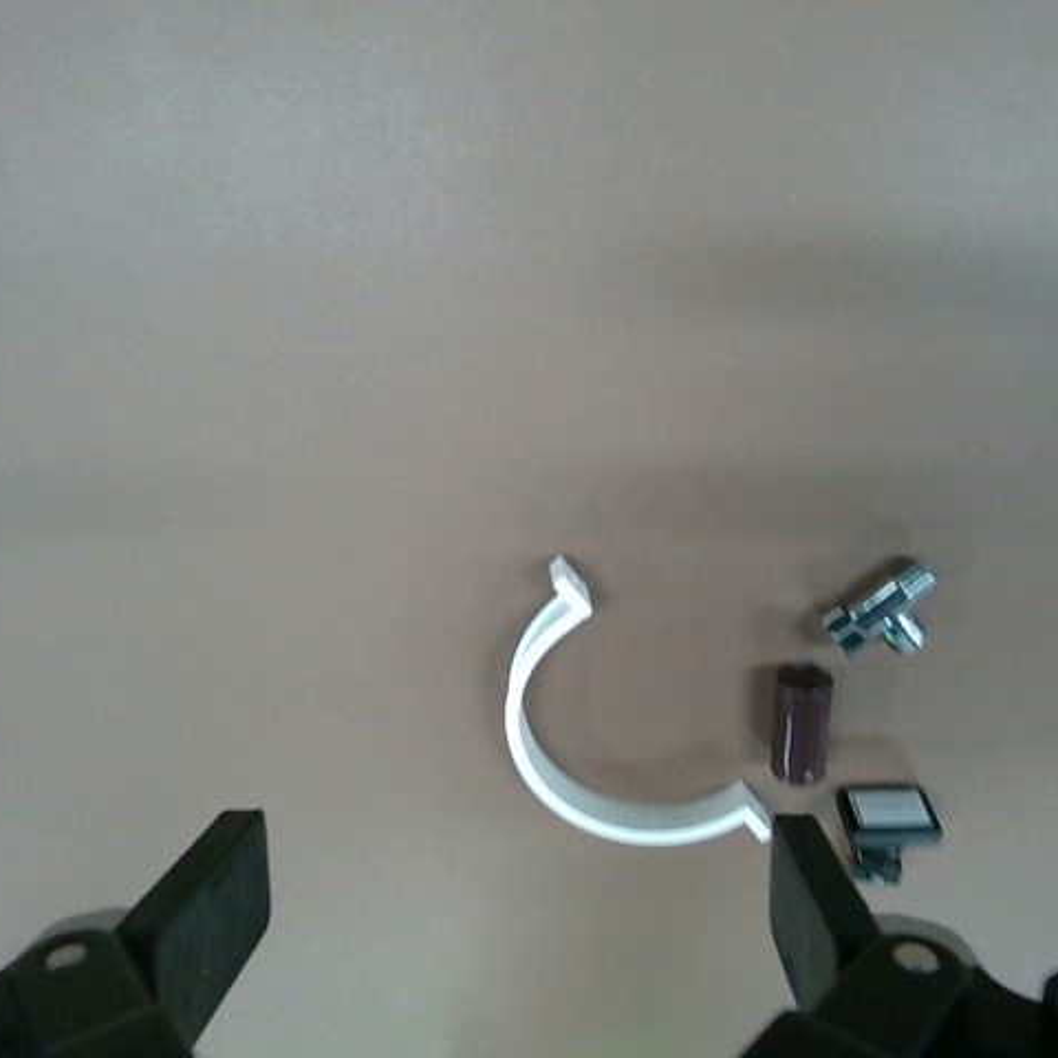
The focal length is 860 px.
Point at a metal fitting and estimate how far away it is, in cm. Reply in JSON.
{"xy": [880, 613], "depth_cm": 43.3}
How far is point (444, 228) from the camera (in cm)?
38.4
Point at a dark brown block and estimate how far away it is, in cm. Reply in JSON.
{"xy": [803, 721], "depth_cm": 44.8}
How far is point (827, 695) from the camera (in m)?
0.446
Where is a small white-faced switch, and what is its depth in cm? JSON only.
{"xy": [891, 818], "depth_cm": 47.1}
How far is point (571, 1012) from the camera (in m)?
0.563
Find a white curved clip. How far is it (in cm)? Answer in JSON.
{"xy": [622, 821], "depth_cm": 48.4}
